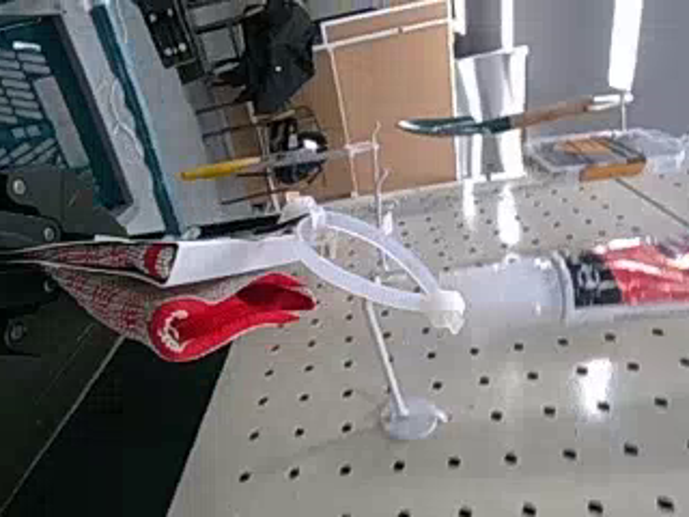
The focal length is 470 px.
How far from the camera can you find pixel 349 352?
34.6cm

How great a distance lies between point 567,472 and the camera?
0.778ft

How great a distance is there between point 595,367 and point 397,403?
0.126m

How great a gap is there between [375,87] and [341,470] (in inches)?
139.39

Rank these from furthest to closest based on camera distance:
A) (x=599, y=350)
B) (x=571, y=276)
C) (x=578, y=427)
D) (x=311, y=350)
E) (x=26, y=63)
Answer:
(x=26, y=63)
(x=311, y=350)
(x=599, y=350)
(x=578, y=427)
(x=571, y=276)

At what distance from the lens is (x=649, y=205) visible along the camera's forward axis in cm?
47.6

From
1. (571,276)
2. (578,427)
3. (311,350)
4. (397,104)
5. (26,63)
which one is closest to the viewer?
(571,276)

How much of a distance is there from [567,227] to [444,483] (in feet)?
1.016

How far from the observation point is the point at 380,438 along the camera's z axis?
27.3 cm

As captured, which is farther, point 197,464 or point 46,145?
point 46,145

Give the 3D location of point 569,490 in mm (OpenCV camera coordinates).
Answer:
(107, 111, 229)

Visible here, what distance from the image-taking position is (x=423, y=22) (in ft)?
10.958

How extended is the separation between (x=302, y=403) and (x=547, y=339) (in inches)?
6.73

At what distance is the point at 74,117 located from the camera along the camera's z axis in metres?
0.436

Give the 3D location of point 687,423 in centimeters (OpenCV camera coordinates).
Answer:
(17.7, 8.5, 25.2)

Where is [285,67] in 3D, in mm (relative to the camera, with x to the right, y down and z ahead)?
(-403, -1279, 3103)

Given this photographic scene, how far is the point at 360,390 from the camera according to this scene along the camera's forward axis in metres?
0.308

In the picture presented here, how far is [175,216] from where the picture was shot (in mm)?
320

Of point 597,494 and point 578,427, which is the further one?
point 578,427

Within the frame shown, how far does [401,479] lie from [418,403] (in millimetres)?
50

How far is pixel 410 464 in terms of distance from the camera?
255mm

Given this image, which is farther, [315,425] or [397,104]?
[397,104]
